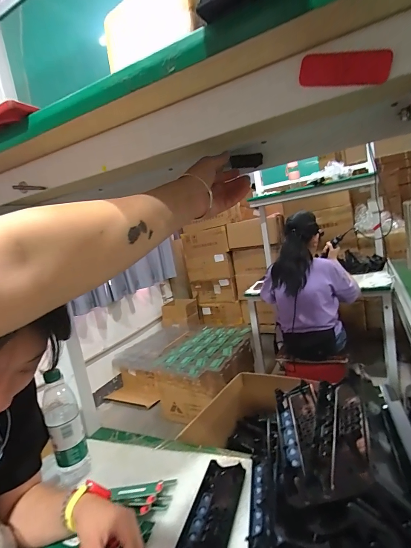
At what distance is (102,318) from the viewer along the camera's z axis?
2.586 meters

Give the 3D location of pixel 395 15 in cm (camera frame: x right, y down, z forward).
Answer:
(12.7, -17.4, 20.4)

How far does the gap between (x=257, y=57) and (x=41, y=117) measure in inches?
8.31

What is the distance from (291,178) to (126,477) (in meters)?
2.027

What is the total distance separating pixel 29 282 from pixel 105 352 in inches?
100.06

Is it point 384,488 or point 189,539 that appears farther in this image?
point 189,539

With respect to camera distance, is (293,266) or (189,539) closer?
(189,539)

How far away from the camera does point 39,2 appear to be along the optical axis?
2.043 feet

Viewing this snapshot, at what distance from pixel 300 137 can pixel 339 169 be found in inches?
69.09

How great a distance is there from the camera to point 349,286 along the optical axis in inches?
58.16

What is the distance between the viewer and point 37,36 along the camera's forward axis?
70.8 cm

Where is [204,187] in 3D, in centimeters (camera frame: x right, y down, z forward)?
(-0.1, -10.8, 38.3)

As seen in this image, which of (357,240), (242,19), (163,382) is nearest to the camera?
(242,19)

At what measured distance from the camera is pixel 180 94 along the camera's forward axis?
0.268 m

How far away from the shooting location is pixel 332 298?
4.879ft

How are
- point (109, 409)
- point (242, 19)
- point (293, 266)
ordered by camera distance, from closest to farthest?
point (242, 19)
point (293, 266)
point (109, 409)

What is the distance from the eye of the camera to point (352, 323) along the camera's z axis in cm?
253.5

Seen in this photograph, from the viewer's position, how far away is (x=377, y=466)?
32.9cm

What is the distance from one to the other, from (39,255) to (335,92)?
0.826 ft

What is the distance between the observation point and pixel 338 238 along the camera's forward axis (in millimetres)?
1693

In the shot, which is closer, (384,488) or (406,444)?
(384,488)

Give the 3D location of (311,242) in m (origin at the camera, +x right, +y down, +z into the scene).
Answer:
(0.539, -0.161, 1.545)

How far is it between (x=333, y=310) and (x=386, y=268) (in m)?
0.607
